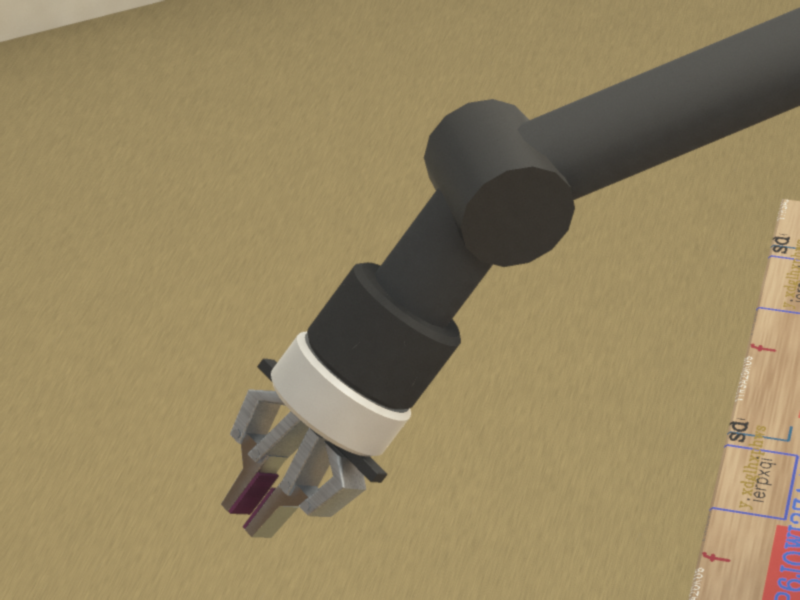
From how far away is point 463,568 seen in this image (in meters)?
2.683

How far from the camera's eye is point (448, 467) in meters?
2.815

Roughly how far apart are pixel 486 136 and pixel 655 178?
2136 mm

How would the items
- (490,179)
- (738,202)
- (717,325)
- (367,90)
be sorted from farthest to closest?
(367,90) > (738,202) > (717,325) > (490,179)

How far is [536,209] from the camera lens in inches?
45.36

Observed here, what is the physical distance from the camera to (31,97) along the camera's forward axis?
11.292ft

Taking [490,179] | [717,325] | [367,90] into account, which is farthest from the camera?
[367,90]

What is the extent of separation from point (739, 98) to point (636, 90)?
4.7cm

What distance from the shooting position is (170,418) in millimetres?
2888

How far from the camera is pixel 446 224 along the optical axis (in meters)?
1.163

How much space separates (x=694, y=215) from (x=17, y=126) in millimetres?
914

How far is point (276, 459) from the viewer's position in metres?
1.220

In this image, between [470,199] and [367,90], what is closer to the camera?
[470,199]

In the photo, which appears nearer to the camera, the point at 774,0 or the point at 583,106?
the point at 583,106

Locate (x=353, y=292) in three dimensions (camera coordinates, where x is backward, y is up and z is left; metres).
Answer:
(-1.174, 0.003, 0.022)

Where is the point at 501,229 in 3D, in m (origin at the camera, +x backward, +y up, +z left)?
(-1.153, 0.032, -0.046)

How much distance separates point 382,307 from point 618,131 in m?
0.135

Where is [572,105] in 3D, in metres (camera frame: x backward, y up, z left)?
(-1.167, 0.090, -0.080)

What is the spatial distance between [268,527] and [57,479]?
1.622 metres

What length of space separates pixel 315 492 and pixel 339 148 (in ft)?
7.085

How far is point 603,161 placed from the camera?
115.6 cm

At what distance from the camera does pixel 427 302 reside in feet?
3.840

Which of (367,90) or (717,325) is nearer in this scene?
(717,325)
